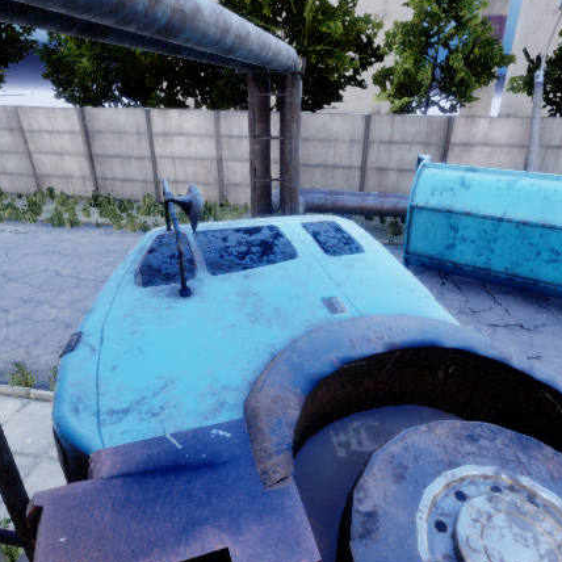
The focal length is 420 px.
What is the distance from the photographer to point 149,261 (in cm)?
355

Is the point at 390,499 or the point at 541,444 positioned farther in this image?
the point at 541,444

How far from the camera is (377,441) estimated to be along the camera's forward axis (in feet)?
7.64

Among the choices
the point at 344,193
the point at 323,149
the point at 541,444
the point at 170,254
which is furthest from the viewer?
the point at 323,149

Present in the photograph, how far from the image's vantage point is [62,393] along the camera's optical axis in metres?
1.93

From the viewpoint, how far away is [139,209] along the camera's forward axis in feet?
54.2

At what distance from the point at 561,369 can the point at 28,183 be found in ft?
70.8

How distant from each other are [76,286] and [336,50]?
1331cm

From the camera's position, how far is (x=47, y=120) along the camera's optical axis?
18.2m

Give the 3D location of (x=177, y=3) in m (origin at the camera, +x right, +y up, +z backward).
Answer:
(-1.03, 2.78, -4.44)

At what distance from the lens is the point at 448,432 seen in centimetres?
194

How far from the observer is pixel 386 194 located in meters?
14.7

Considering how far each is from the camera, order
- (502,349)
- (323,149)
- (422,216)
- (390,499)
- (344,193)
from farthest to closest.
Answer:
(323,149) → (344,193) → (422,216) → (502,349) → (390,499)

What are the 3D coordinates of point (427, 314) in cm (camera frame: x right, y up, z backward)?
(92, -22, -261)

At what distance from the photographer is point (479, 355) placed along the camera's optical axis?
2230 millimetres

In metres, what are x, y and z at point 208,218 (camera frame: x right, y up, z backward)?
(-2.74, 2.33, -16.26)

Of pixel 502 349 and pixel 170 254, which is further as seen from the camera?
pixel 170 254

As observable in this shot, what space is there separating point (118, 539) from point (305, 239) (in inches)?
95.7

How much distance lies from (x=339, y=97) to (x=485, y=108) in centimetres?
5850

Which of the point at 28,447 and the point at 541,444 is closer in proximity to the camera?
the point at 541,444

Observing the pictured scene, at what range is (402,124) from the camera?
15449mm

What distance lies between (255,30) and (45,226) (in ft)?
38.0

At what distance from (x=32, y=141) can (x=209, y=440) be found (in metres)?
21.0
